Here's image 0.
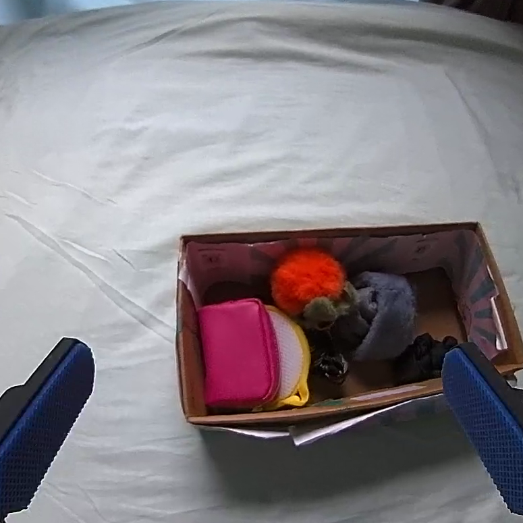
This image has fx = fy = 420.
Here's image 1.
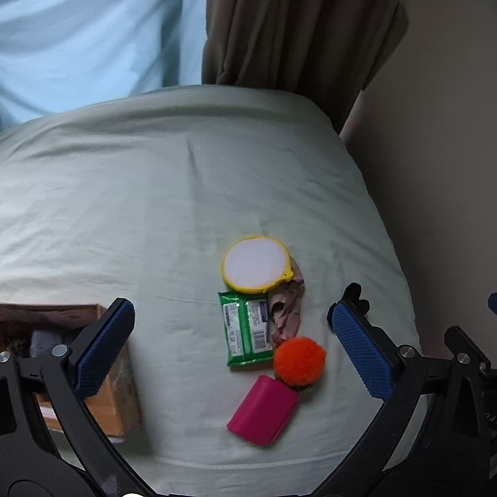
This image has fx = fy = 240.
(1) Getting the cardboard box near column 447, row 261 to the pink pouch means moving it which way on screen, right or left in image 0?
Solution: Left.
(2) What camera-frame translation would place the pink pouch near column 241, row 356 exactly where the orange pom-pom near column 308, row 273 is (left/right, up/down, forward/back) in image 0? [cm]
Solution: Right 5.9 cm; up 6.8 cm; forward 2.9 cm.
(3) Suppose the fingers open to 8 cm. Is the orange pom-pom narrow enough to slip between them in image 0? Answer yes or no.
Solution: Yes.
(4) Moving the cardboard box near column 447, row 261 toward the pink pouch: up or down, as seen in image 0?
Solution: Down.
